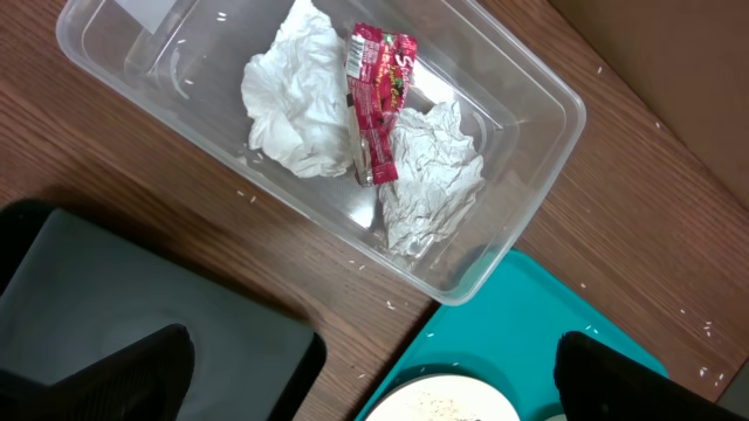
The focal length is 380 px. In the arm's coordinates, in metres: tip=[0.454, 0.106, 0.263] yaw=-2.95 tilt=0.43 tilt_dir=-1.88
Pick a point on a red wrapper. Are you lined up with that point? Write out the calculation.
Red wrapper: at (380, 59)
Spot straight below the gripper: (312, 225)
Gap right in the picture: about 0.056 m
Gap up in the picture: about 0.146 m
Picture right, in the arm's axes = (cos(yaw), sin(yaw)) = (cos(-2.95), sin(-2.95)) = (-0.982, -0.190)
Picture up, in the arm's axes = (-sin(yaw), cos(yaw)) = (0.190, -0.982)
Move = gap right * picture right + gap up * picture up = 0.056 * (-0.982, -0.190) + 0.146 * (0.190, -0.982) = (-0.027, -0.154) m
Target = tip + move = (0.454, 0.106) + (-0.027, -0.154) = (0.427, -0.048) m
Length of the move = sqrt((-0.027)^2 + (-0.154)^2) = 0.156 m
Lined up (within 0.02 m)? 0.156 >= 0.02, so no
